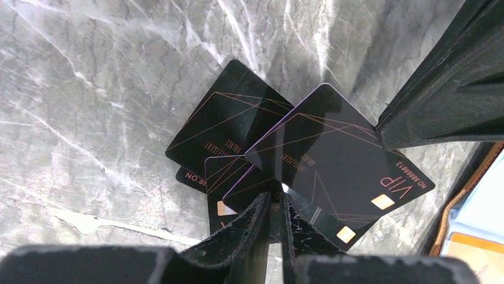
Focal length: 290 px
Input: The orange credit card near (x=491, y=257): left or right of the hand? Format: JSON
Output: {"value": "right"}
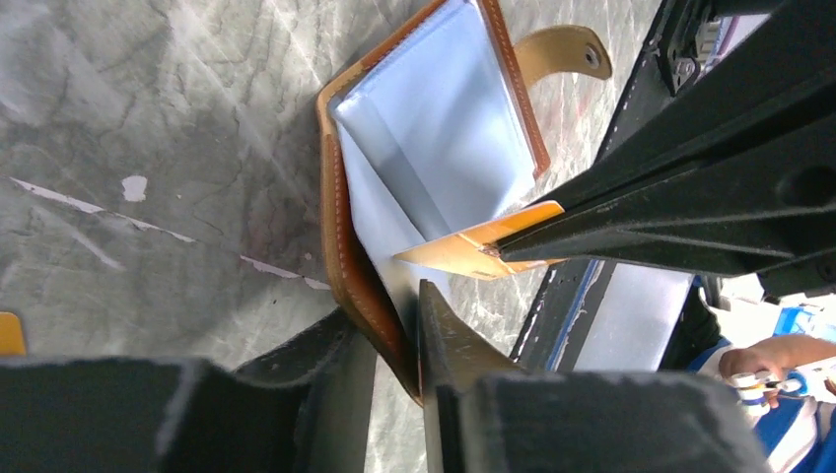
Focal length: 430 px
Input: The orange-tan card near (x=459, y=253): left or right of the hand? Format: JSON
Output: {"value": "right"}
